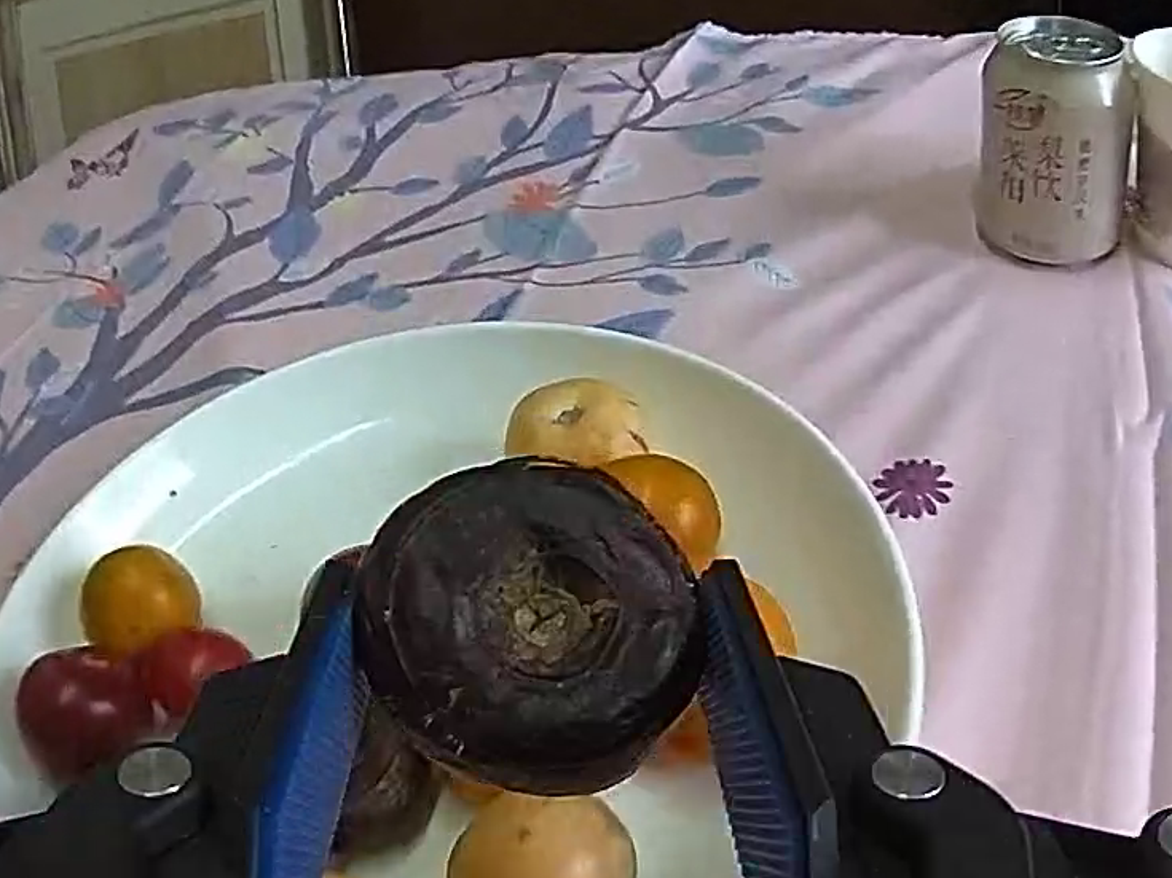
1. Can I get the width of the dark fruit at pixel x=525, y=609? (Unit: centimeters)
roughly 3.9 centimeters
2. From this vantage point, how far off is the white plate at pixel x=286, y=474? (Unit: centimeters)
roughly 32.7 centimeters
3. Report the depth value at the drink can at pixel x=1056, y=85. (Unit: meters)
roughly 0.324 meters
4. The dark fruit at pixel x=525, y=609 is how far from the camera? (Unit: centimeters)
roughly 10.7 centimeters
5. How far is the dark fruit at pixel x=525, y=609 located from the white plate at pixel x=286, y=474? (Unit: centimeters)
roughly 23.6 centimeters
